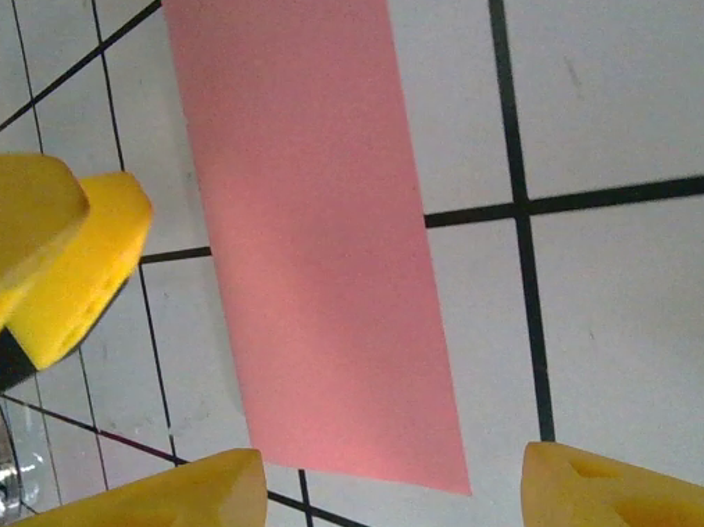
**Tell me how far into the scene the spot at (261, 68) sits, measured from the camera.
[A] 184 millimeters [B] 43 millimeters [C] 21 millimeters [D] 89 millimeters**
[A] 184 millimeters

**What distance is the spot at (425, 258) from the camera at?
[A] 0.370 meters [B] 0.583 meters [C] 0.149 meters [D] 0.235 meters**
[C] 0.149 meters

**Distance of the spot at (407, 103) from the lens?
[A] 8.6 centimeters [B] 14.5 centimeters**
[B] 14.5 centimeters

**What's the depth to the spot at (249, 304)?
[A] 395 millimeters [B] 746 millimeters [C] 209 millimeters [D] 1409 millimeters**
[C] 209 millimeters

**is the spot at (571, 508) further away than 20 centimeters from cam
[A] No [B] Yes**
[A] No

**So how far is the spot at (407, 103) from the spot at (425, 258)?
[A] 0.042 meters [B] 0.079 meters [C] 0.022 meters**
[A] 0.042 meters

